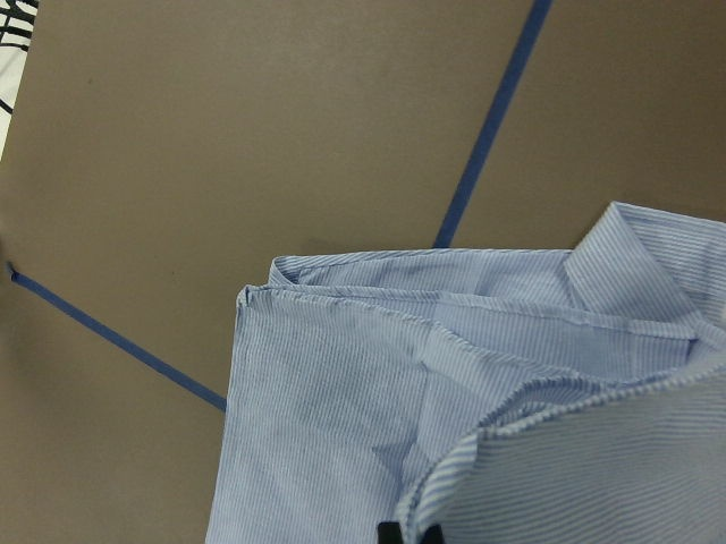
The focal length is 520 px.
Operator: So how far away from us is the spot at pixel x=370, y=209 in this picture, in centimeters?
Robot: 34.4cm
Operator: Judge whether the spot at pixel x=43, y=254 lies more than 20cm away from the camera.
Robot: yep
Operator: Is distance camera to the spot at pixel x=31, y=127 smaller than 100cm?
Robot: yep
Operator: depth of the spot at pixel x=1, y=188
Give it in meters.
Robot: 0.471m
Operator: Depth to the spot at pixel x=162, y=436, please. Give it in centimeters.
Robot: 41.6cm
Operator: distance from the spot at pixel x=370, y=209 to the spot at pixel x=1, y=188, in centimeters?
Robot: 35.6cm
